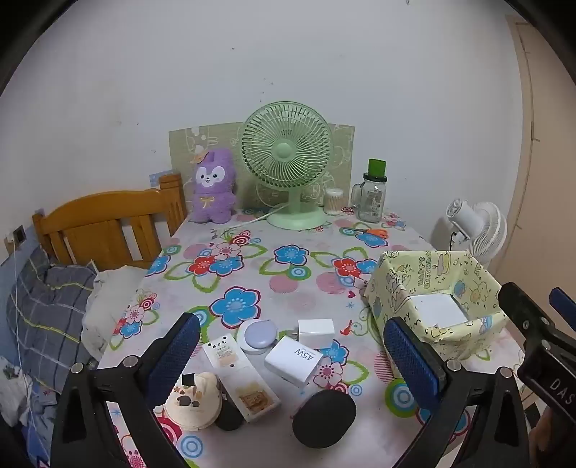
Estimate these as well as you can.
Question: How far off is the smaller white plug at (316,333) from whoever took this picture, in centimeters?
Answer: It's roughly 25.9 cm from the lens.

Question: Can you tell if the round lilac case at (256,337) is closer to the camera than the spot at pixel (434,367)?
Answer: No.

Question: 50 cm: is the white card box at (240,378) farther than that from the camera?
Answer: No.

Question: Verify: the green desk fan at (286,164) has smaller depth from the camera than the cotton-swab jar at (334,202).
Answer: Yes.

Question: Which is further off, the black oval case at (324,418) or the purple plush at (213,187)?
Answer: The farther one is the purple plush.

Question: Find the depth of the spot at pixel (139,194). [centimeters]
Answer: 60.1 cm from the camera.

